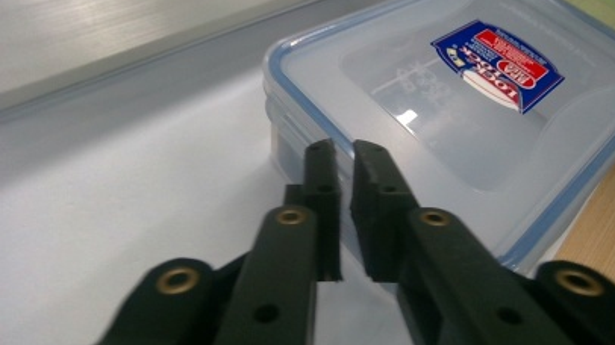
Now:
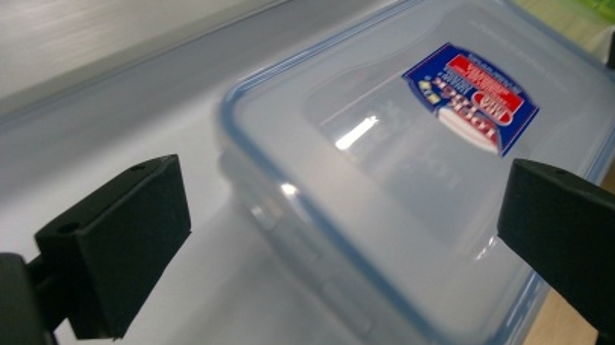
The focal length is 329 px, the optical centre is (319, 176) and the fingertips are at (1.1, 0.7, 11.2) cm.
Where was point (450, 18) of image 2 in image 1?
[481, 0]
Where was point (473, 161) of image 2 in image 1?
[494, 114]
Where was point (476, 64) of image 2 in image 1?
[503, 38]
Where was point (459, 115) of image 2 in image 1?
[483, 77]
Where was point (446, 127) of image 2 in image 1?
[469, 86]
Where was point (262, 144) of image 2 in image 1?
[304, 89]
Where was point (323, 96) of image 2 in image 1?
[359, 55]
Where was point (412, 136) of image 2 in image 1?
[437, 91]
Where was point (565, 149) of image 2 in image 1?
[589, 115]
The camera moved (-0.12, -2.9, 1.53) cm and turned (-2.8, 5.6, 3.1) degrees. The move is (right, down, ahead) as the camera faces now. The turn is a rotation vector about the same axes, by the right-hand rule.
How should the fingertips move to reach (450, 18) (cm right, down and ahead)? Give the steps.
Match in image 1: (481, 0)
Lens distortion: small
With the camera's turn undone = (481, 0) rotated by (2.8, -5.6, -3.1) degrees = (437, -21)
Shift in y = -21 - 18 = -39 px
Pixels from centre = -21 - 176 = -197 px
Depth = (focal length * move down - pixels from centre * move ahead) / shift = (329 * (-2.9) - (-197) * 1.53) / (-39) = (-954.1 - (-301.41)) / (-39) = -652.69 / (-39) = 16.7 cm
Right of the camera = (x - centre x) * depth / focal length = (450 - 319) * 16.7 / 329 = 6.6 cm
Down from the camera = (y - centre y) * depth / focal length = (18 - 176) * 16.7 / 329 = -8.0 cm
Offset = (right, down, depth) - fingertips = (6.6, -8.0, 16.7) - (1.1, 0.7, 11.2) = (5.5, -8.7, 5.5) cm
Would closing now pinch that exact spot? no
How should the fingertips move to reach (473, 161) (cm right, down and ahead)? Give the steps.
Match in image 1: (494, 114)
Lens distortion: small
With the camera's turn undone = (494, 114) rotated by (2.8, -5.6, -3.1) degrees = (452, 92)
Shift in y = 92 - 161 = -69 px
Pixels from centre = 92 - 176 = -84 px
Depth = (focal length * move down - pixels from centre * move ahead) / shift = (329 * (-2.9) - (-84) * 1.53) / (-69) = (-954.1 - (-128.52)) / (-69) = -825.58 / (-69) = 12.0 cm
Right of the camera = (x - centre x) * depth / focal length = (473 - 319) * 12.0 / 329 = 5.6 cm
Down from the camera = (y - centre y) * depth / focal length = (161 - 176) * 12.0 / 329 = -0.5 cm
Offset = (right, down, depth) - fingertips = (5.6, -0.5, 12.0) - (1.1, 0.7, 11.2) = (4.5, -1.2, 0.8) cm
Would closing now pinch that exact spot? maybe
